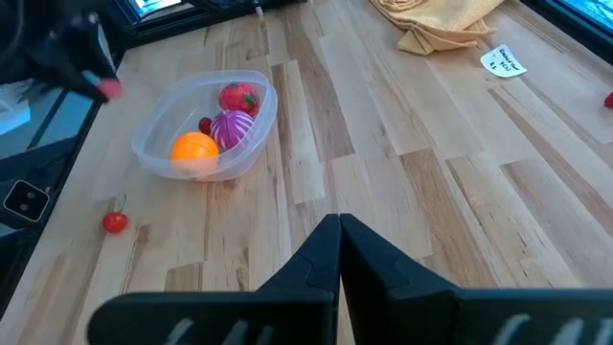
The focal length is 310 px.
required lateral move for the red strawberry at pixel <239, 98>	left
axial distance tip to the red strawberry at pixel <239, 98>	12.2 in
